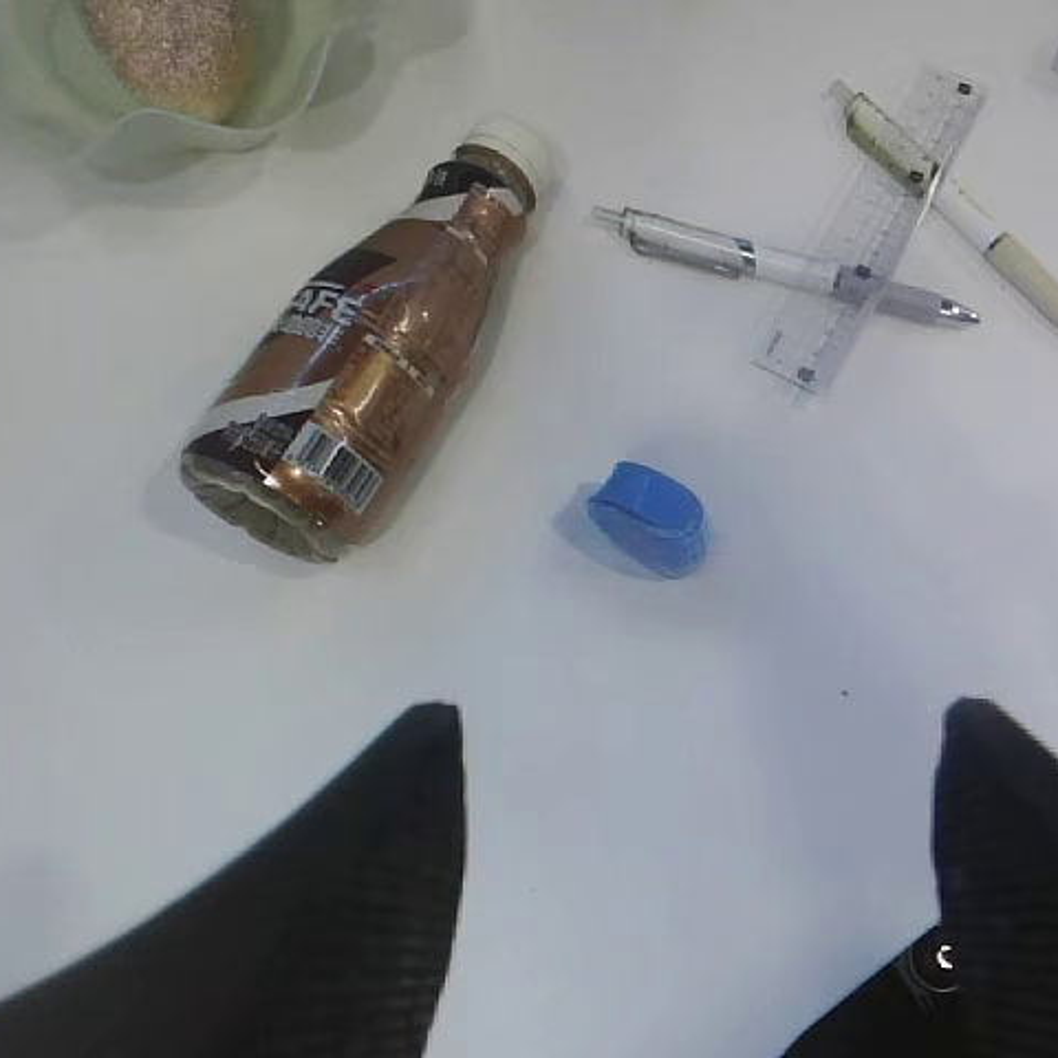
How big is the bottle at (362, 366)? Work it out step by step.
True span ≈ 16.7 cm
Edge pixels: (251, 534), (522, 127)
Apparent span = sqrt((522 - 251)^2 + (534 - 127)^2) = 489 px
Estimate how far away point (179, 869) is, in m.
0.317
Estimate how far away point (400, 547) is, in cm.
35.9
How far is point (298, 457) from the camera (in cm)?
30.7
